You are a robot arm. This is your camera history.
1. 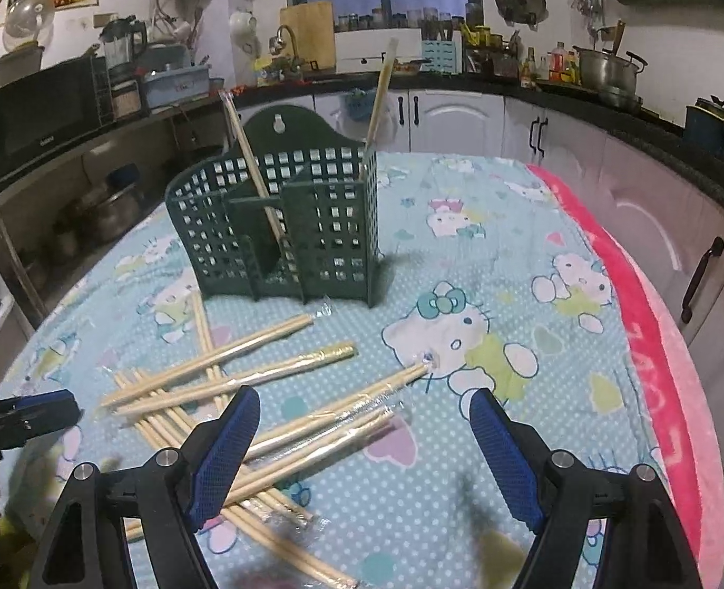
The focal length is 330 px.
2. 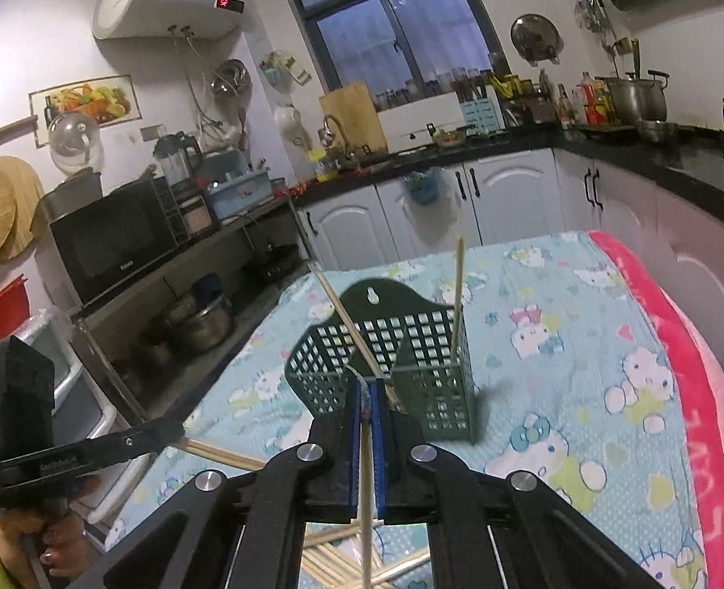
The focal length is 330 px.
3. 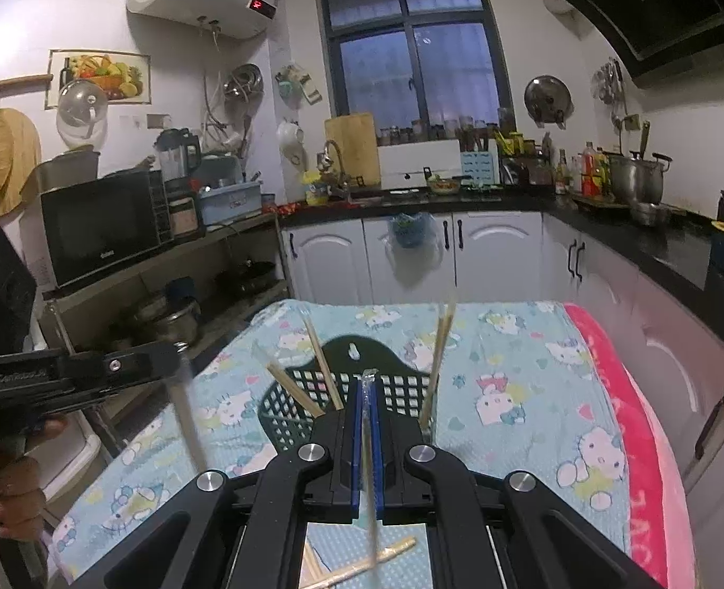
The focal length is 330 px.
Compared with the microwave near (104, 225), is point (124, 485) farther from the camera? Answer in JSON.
{"value": false}
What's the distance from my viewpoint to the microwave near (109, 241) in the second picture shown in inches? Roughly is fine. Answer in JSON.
{"value_in": 28}
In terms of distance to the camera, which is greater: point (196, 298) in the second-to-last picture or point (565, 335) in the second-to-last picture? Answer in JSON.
{"value": "point (196, 298) in the second-to-last picture"}
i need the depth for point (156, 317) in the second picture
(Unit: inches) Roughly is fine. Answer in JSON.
{"value_in": 41}
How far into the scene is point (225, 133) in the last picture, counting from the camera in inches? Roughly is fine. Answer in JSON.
{"value_in": 63}
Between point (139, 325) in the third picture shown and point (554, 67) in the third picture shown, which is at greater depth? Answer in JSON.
{"value": "point (554, 67) in the third picture shown"}
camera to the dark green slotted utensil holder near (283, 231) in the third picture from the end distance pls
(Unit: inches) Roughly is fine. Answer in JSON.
{"value_in": 10}
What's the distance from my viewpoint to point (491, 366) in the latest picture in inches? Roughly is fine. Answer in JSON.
{"value_in": 19}
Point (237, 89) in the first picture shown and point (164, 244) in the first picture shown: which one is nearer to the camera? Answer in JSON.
{"value": "point (164, 244) in the first picture shown"}
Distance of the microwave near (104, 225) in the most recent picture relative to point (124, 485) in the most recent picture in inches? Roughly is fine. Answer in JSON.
{"value_in": 28}
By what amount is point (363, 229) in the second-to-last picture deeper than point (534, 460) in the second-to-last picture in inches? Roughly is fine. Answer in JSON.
{"value_in": 51}
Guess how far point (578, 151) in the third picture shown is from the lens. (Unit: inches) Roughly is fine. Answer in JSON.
{"value_in": 57}
